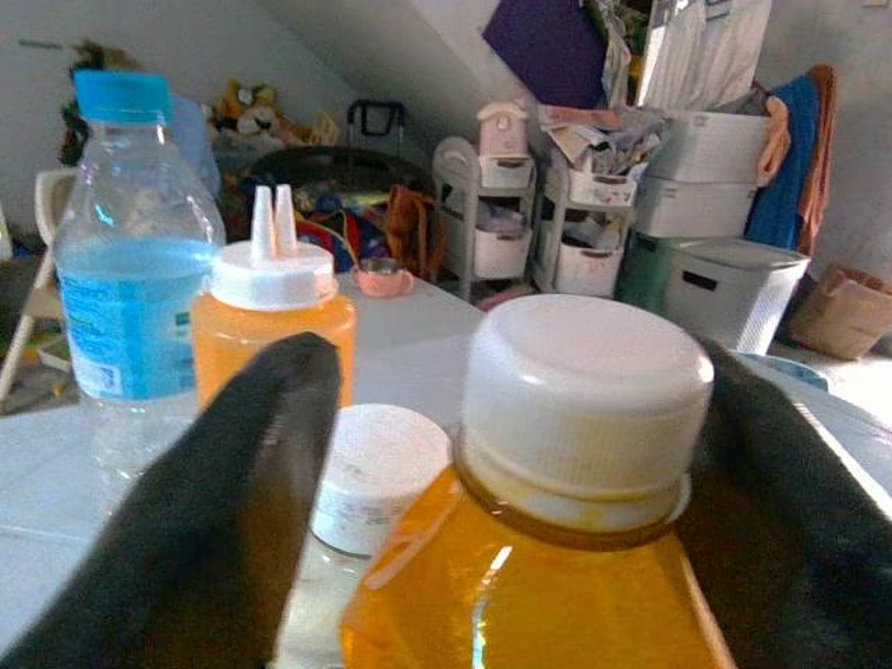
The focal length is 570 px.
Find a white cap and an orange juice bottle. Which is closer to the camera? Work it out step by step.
White cap: at (587, 390), depth ≈ 5.9 cm
Orange juice bottle: at (273, 286), depth ≈ 18.2 cm
Comparison: 5.9 < 18.2
Answer: white cap
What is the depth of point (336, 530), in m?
0.13
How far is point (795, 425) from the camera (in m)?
0.07
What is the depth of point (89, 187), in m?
0.21
